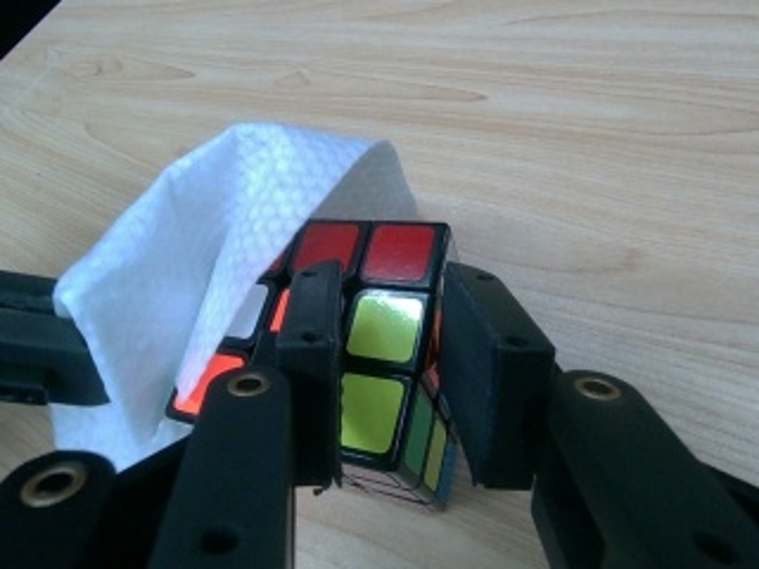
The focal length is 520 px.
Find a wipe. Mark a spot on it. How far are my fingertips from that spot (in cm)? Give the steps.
Where the fingertips would meet: pixel (381, 314), depth ≈ 11.2 cm
Wipe: pixel (150, 295), depth ≈ 11.6 cm
Forward = object depth - fingertip depth = 11.6 - 11.2 = 0.4 cm
Right of the fingertips ≈ -5.2 cm
Down from the fingertips ≈ -0.4 cm
Straight-line distance = √(forward² + right² + down²) = √(0.4² + (-5.2)² + (-0.4)²) = 5.2 cm
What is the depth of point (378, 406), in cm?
8.6
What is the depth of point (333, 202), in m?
0.12
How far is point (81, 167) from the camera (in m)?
0.29
